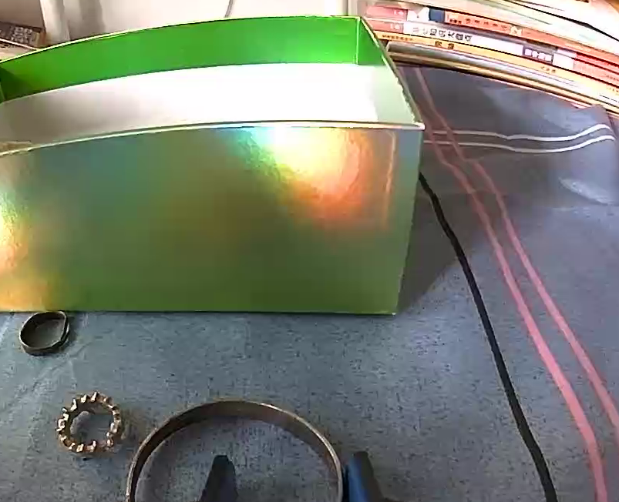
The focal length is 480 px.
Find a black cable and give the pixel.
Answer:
(496, 349)

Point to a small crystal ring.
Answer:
(89,426)

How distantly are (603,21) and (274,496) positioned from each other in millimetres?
439

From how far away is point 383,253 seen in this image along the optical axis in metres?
0.15

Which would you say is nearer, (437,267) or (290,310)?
(290,310)

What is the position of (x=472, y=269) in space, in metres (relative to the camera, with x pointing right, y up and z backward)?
(0.069, -0.006, -0.194)

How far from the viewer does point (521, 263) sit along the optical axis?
0.649ft

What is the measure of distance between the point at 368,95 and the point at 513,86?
196 millimetres

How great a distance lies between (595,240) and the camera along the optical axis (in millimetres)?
217

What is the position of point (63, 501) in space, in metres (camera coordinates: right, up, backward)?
(-0.073, -0.070, -0.111)

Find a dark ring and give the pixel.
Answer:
(45, 333)

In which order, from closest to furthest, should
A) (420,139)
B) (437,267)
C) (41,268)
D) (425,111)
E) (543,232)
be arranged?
1. (420,139)
2. (41,268)
3. (437,267)
4. (543,232)
5. (425,111)

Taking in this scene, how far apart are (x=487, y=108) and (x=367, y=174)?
0.25 metres

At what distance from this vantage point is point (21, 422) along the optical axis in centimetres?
13.2

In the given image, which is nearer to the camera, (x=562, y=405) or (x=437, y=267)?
(x=562, y=405)

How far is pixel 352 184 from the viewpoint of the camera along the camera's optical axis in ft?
0.45

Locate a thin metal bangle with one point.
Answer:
(236, 418)

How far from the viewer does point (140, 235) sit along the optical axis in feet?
0.49

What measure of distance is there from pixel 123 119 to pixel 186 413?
0.860 feet

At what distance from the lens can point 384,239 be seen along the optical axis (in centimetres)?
14.8

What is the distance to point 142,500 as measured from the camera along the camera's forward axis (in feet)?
0.37
